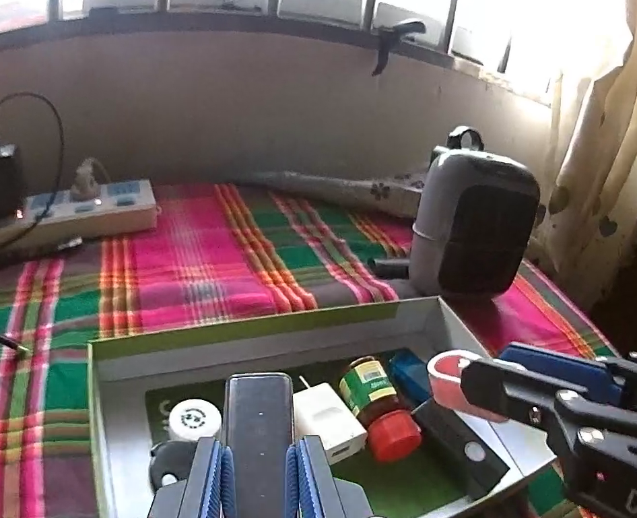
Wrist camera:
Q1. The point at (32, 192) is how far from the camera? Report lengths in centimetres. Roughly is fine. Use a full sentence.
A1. The point at (32, 192) lies at roughly 44 centimetres from the camera.

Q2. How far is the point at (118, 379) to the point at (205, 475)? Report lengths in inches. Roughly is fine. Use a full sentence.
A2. Measured in 3D, the distance from the point at (118, 379) to the point at (205, 475) is 6 inches.

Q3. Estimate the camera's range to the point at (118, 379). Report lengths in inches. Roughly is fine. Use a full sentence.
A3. Measured from the camera, the point at (118, 379) is 9 inches away.

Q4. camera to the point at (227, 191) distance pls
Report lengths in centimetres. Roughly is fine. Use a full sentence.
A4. The range from the camera to the point at (227, 191) is 49 centimetres.

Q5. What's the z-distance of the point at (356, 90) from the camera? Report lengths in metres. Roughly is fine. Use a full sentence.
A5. The camera sees the point at (356, 90) at a depth of 0.56 metres.

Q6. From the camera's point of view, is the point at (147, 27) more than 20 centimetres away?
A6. Yes

